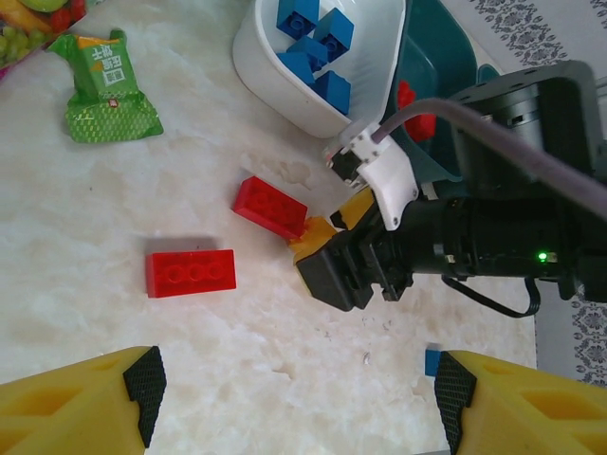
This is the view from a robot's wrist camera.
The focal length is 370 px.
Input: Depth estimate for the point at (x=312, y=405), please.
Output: about 0.355 m
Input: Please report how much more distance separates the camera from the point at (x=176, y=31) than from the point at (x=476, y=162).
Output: about 0.113 m
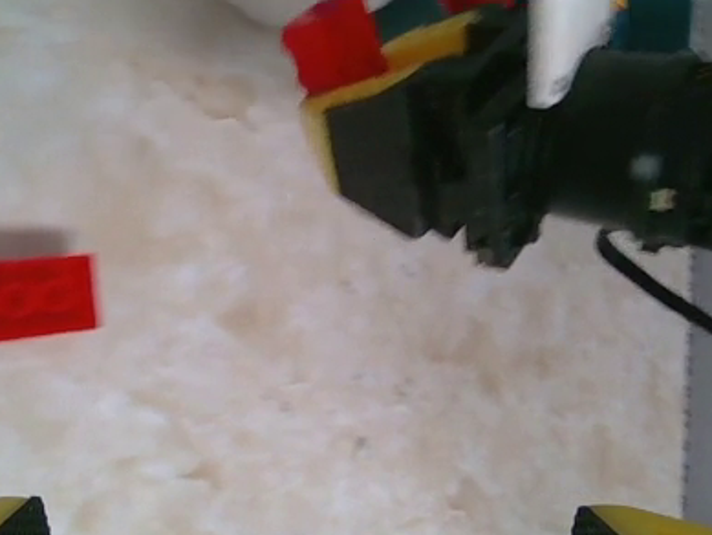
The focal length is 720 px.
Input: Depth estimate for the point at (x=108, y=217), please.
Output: about 0.323 m
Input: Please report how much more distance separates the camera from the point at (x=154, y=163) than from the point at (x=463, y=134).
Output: about 0.116 m
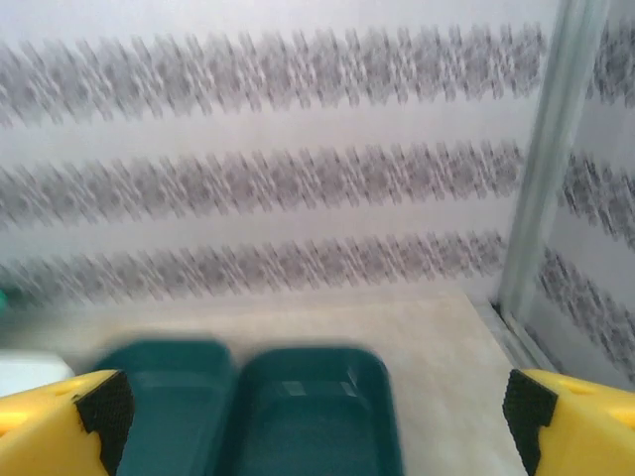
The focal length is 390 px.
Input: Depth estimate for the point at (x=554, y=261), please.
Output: about 0.529 m
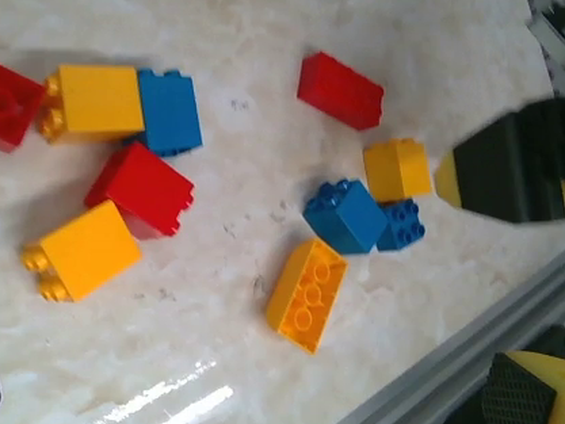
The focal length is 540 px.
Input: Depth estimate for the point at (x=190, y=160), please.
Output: about 0.307 m
